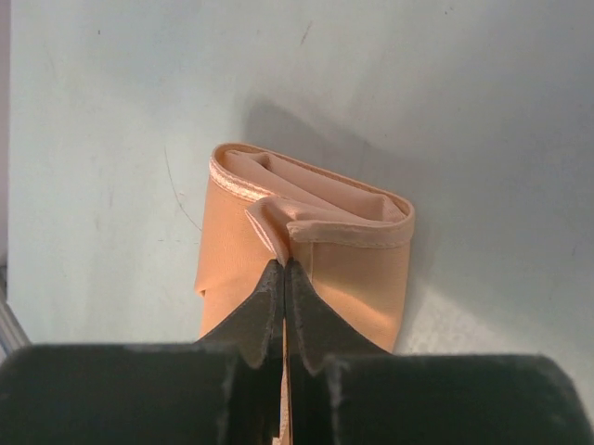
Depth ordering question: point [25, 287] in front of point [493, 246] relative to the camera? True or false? False.
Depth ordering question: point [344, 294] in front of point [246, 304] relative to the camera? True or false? False.
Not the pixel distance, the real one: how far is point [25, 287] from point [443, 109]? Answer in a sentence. Measured point to point, point [25, 287] and point [443, 109] are 462 mm apart.
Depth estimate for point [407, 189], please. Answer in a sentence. Point [407, 189] lies at roughly 140 mm from the camera.
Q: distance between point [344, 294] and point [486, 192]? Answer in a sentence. The segment joining point [344, 294] and point [486, 192] has a length of 55 mm.
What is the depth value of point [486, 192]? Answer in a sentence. The scene depth at point [486, 192] is 124 mm.
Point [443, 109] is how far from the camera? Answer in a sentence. The distance from the camera to point [443, 109] is 128 mm.
